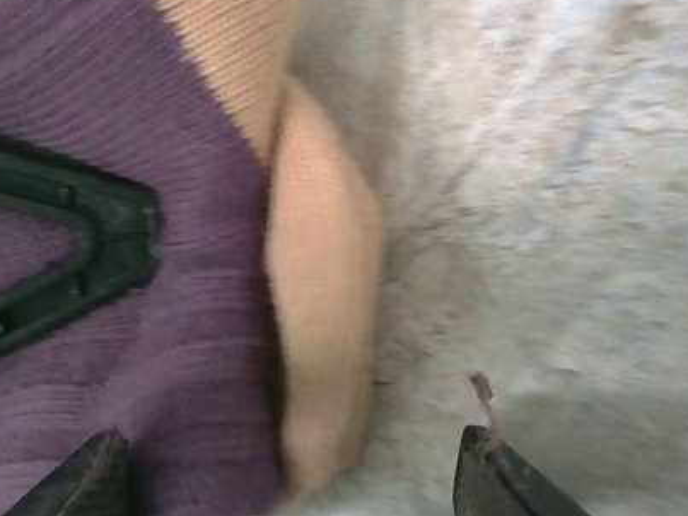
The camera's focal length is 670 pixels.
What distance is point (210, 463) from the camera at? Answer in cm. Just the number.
9.7

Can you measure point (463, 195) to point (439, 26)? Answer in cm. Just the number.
3.0

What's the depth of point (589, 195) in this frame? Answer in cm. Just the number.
9.6

